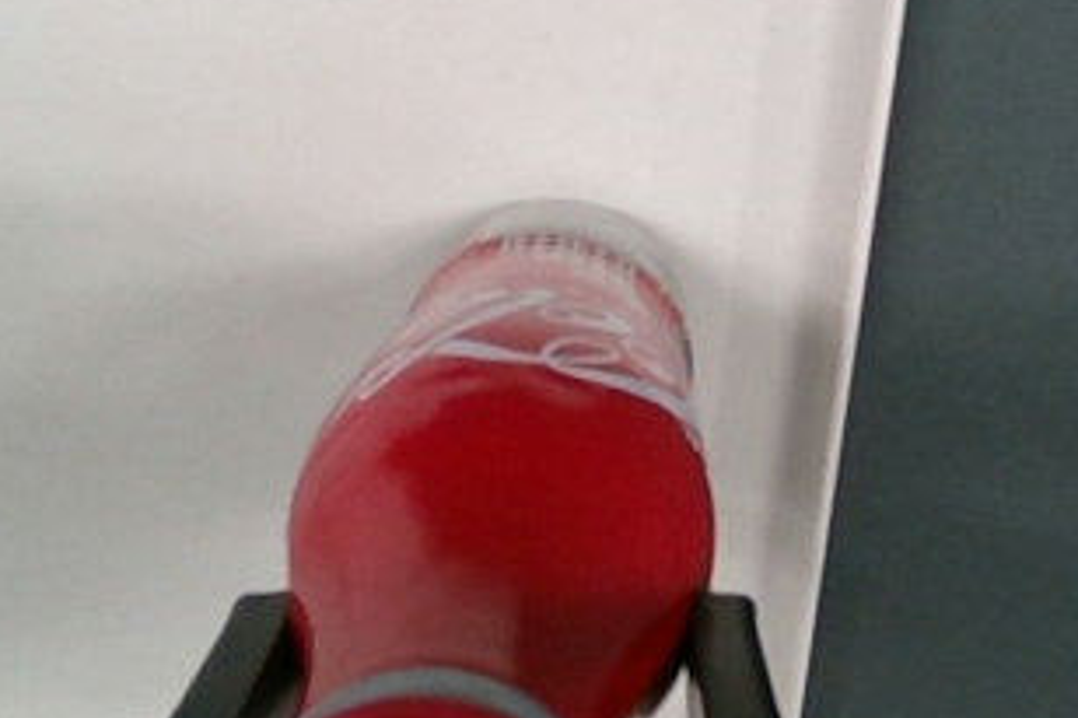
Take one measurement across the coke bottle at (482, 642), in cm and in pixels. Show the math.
Real size ≈ 4.0 cm
Edge pixels: (292, 601), (668, 683)
Apparent size = sqrt((668 - 292)^2 + (683 - 601)^2) = 385 px
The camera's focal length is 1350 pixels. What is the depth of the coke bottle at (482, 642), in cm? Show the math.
Distance = focal length * real size / apparent size = 1350 * 4.0 / 385 = 14.0 cm
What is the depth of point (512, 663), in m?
0.121
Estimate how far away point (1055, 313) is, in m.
0.278
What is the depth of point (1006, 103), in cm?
27.0
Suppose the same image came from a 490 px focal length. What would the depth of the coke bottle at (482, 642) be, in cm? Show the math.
Distance = focal length * real size / apparent size = 490 * 4.0 / 385 = 5.1 cm
